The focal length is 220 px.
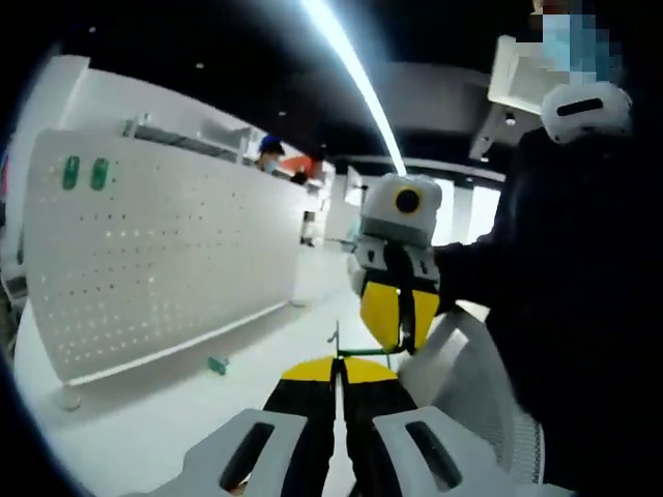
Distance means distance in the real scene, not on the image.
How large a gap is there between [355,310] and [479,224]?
5148 millimetres

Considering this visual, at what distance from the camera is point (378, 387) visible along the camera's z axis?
7.4 centimetres

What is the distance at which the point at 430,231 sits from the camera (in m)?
0.203

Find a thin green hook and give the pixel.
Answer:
[365, 352]

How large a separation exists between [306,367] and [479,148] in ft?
15.389

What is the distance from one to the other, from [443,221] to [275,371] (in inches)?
210.69

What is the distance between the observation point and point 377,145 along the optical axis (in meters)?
4.114

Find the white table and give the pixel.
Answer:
(155,425)

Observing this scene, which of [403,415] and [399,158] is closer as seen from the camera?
[403,415]

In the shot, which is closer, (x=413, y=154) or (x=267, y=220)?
(x=267, y=220)

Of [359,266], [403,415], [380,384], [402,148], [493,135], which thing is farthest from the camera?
[402,148]

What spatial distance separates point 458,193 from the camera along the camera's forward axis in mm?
4683

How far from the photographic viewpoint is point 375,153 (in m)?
4.559

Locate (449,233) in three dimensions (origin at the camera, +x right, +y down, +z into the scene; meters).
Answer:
(2.746, -0.464, 4.776)

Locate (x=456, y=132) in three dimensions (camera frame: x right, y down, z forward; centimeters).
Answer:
(213.8, -212.2, 301.4)

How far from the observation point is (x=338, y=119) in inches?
125.49

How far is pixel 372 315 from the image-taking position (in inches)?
5.06

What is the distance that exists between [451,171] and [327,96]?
12.034 ft

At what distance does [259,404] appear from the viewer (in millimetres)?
260
